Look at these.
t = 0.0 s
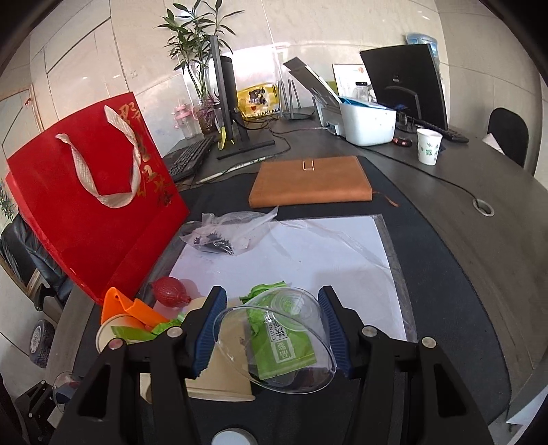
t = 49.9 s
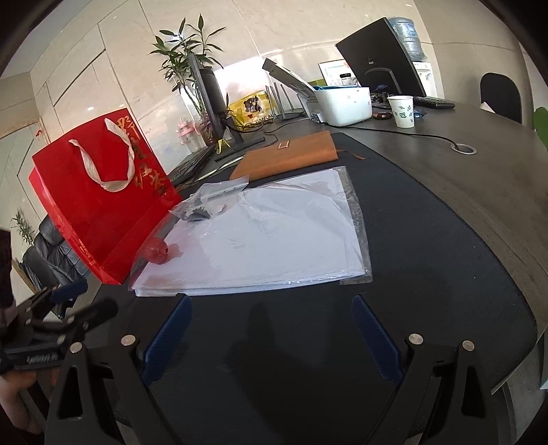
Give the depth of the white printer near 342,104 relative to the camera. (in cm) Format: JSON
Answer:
{"result_cm": 50.3}
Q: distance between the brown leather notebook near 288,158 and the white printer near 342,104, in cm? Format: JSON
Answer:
{"result_cm": 32.8}
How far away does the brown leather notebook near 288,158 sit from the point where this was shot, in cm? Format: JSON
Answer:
{"result_cm": 37.4}
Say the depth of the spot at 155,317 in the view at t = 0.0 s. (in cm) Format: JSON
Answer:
{"result_cm": 19.7}
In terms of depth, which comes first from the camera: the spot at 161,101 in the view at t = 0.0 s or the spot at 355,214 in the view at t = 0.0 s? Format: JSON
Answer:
{"result": "spot at 355,214 in the view at t = 0.0 s"}
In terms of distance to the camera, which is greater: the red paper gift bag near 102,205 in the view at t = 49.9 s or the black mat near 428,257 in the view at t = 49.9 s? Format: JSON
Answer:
{"result": "red paper gift bag"}
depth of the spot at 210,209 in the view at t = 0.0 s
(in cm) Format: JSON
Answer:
{"result_cm": 42.0}
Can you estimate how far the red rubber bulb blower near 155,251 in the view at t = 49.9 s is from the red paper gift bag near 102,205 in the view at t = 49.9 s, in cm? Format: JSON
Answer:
{"result_cm": 15.5}
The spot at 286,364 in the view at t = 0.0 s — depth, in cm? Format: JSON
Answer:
{"result_cm": 11.0}
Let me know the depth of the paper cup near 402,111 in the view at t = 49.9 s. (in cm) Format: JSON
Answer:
{"result_cm": 38.3}
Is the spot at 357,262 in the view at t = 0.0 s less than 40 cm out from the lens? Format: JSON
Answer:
{"result": true}
